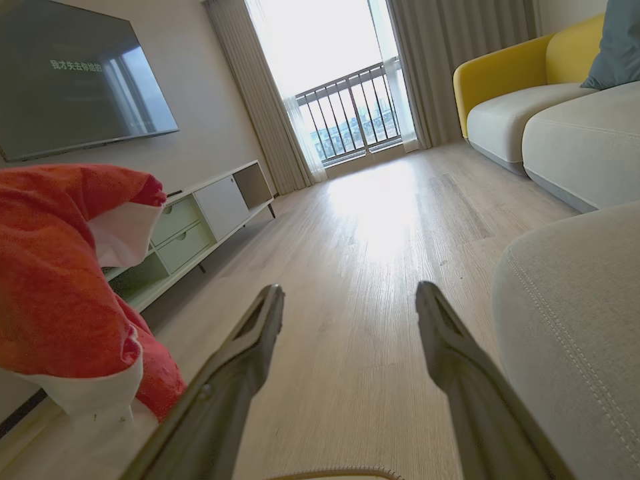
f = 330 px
Q1. hey which is further back, point [211, 71] or point [475, 212]
A1. Point [211, 71].

Q2. Estimate the distance from the camera to point [190, 151]. Answer in meters.
A2. Around 2.54 m.

Q3. What is the depth value of point [345, 133]? Answer in meters.
A3. Around 3.59 m.

Q4. Tell me which of point [411, 57] and point [189, 258] sits nearer to the lens.
A4. Point [189, 258].

Q5. Kindly provide the distance between point [402, 97] and point [190, 151]. Answer in meters.
A5. Around 2.12 m.

Q6. Compute the depth of point [402, 97] in camera coordinates. Answer in meters.
A6. Around 3.31 m.

Q7. How much distance lies between point [211, 71] and point [345, 133], point to point? Answer in meters.
A7. Around 1.42 m.

Q8. Length of the straight line joining point [189, 258] and point [475, 212]? Answer in meters.
A8. Around 1.41 m.

